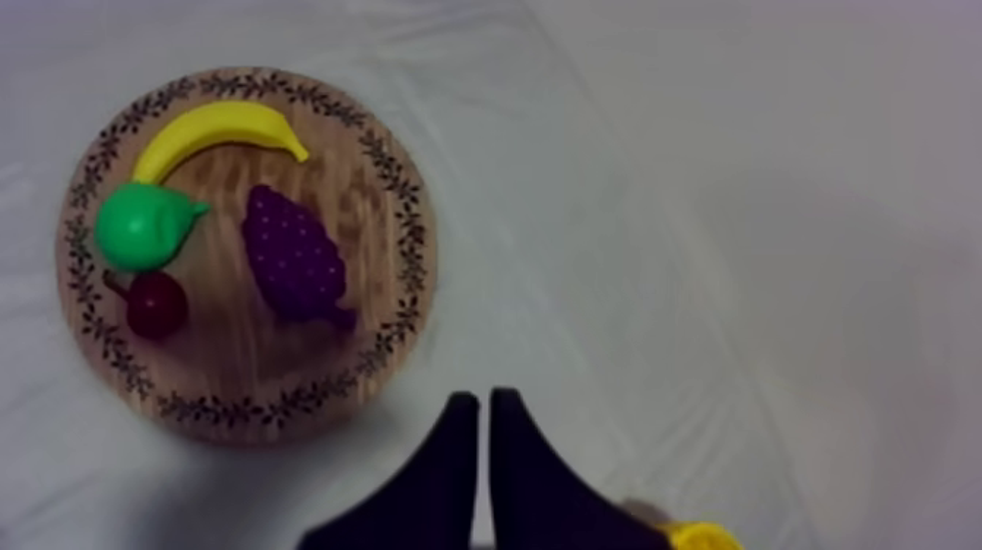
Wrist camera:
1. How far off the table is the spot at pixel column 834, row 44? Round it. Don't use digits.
Ten inches.
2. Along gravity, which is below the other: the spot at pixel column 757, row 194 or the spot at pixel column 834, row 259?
The spot at pixel column 757, row 194.
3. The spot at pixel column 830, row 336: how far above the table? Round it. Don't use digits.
Four inches.
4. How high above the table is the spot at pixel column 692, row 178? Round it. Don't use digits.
Two inches.
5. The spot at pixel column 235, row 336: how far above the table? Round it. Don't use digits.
Zero inches.
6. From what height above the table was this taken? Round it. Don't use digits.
Seventeen inches.
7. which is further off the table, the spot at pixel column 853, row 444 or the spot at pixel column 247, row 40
The spot at pixel column 853, row 444.
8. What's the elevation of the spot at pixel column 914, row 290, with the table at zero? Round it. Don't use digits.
Nine inches.
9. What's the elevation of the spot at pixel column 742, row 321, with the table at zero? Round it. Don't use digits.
One inch.
